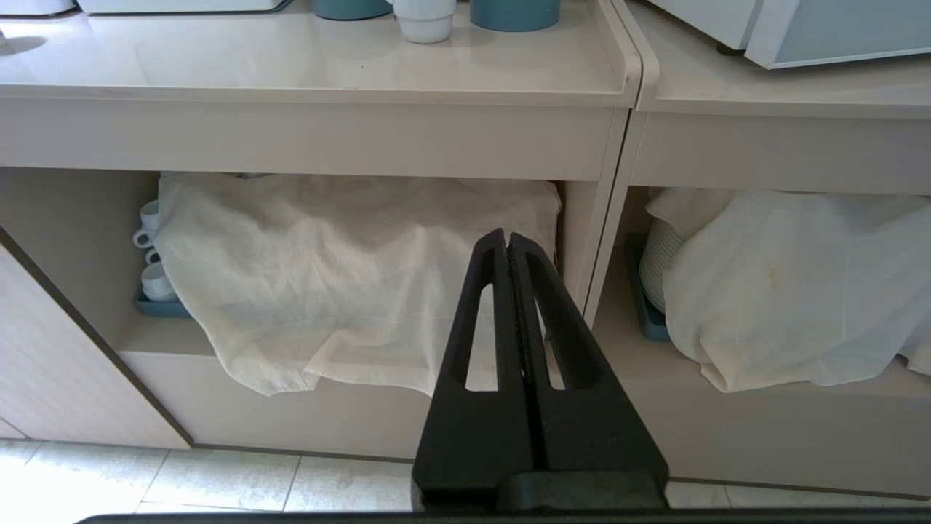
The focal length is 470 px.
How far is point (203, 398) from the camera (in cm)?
92.9
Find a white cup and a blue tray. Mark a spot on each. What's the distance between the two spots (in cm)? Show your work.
White cup: at (156, 286), depth ≈ 85.7 cm
Blue tray: at (651, 317), depth ≈ 83.3 cm
Offset in the image plane ≈ 89.4 cm
Depth offset = 85.7 − 83.3 = 2.4 cm
Distance = √(offset in the image plane² + depth offset²) = √(89.4² + 2.4²) = 89.4 cm
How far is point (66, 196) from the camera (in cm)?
73.2
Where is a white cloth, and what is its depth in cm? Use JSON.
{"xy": [315, 260], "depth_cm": 77.0}
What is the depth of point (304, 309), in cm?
81.8
